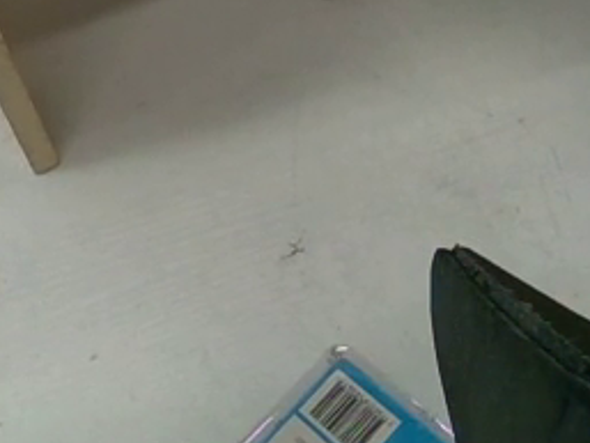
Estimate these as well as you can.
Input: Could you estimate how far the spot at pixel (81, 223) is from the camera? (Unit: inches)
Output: Estimated at 18.0 inches.
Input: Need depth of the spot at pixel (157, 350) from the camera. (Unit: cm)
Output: Looks like 41.9 centimetres.
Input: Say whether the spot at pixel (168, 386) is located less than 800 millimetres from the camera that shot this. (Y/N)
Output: Y.
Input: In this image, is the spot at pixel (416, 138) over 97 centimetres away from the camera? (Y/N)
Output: N.
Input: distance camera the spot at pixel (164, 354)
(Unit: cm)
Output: 41.9 centimetres, roughly.
